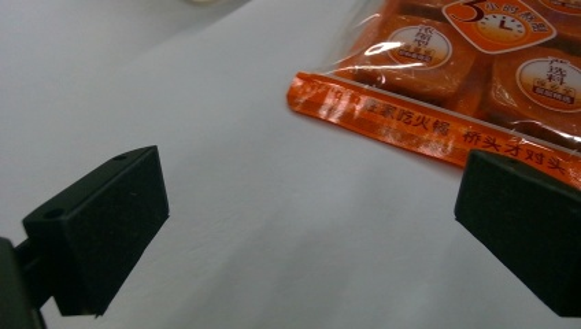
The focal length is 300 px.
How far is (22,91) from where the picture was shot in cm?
19.6

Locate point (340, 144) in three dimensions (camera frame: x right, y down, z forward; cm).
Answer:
(2.7, -1.1, 16.3)

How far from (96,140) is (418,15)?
0.21 m

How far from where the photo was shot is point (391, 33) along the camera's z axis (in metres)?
0.18

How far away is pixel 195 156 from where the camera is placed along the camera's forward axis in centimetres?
16.2

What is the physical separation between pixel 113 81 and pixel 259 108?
0.342 ft

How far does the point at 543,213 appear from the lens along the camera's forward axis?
65mm

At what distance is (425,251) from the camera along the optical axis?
131 mm

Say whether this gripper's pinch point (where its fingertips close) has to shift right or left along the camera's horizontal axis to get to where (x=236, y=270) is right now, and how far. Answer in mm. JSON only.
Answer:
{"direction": "left", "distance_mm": 33}

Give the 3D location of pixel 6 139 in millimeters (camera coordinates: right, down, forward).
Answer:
(-168, -15, 174)

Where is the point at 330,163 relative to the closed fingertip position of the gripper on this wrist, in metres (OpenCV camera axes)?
(0.011, -0.002, 0.045)

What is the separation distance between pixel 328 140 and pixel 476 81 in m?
0.08

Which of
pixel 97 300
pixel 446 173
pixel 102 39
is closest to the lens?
pixel 97 300

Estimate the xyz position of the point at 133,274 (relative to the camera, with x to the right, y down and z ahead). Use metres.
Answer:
(-0.069, 0.048, 0.129)

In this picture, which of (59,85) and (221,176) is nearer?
(221,176)

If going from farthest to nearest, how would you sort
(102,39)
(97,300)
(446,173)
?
1. (102,39)
2. (446,173)
3. (97,300)

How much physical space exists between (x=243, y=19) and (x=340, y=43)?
3.13 inches

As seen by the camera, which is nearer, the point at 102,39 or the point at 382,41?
the point at 382,41

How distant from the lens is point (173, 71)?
0.20 m

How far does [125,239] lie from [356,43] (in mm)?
170

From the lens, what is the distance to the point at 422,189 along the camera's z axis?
0.15 meters

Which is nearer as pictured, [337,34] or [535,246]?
[535,246]

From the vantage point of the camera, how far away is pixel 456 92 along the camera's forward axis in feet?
0.51

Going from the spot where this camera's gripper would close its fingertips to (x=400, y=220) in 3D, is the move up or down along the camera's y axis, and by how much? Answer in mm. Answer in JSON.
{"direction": "down", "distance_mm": 24}

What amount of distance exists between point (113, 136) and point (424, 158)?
0.17 meters

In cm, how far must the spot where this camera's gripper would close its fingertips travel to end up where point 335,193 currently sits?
4.0

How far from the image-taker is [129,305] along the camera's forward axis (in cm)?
12.3
